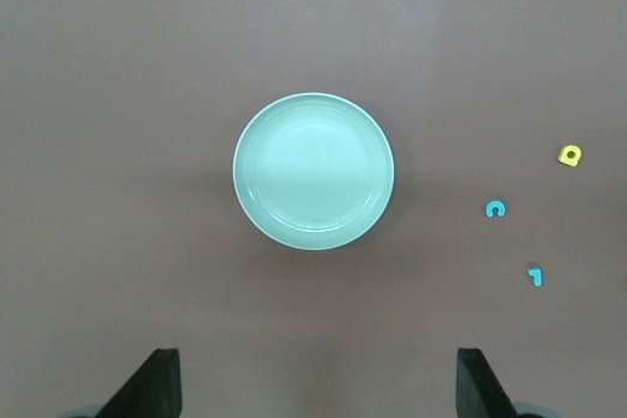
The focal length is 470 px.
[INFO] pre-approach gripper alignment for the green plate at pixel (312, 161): left: 3.7 centimetres, up: 5.0 centimetres
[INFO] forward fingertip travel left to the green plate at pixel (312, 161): 43.6 centimetres
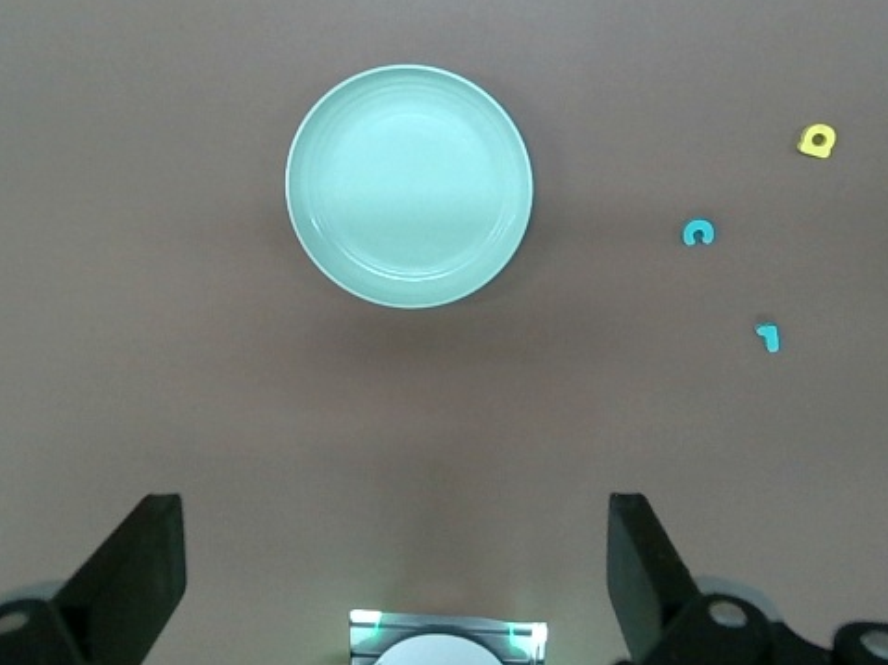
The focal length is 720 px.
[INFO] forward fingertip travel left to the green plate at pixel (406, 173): 43.6 centimetres
